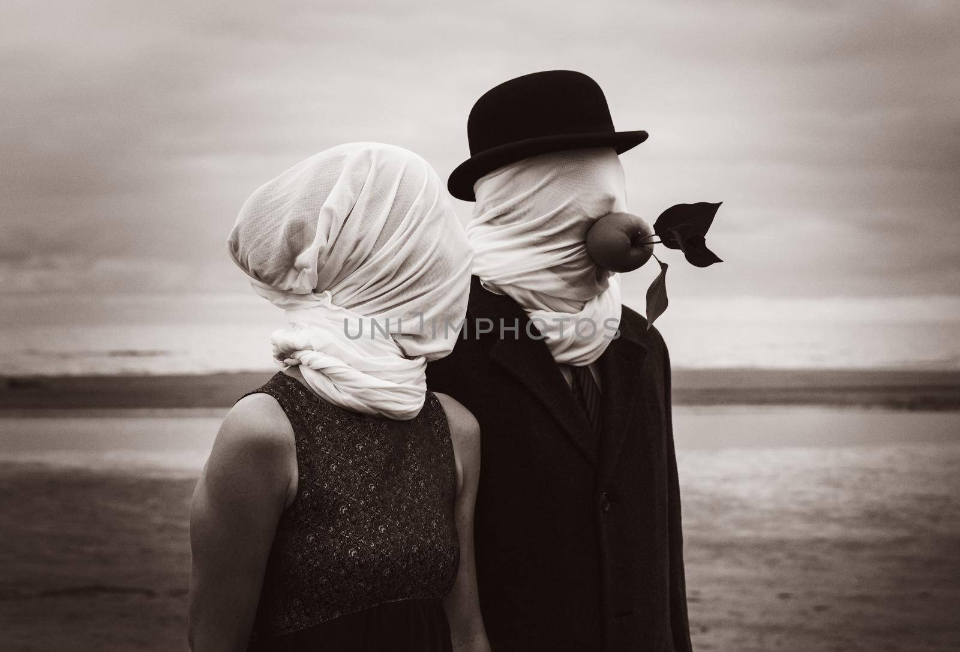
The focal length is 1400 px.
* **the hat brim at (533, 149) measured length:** 0.28 m.
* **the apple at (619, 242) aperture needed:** 0.08 m.
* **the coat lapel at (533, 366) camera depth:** 1.88 m.
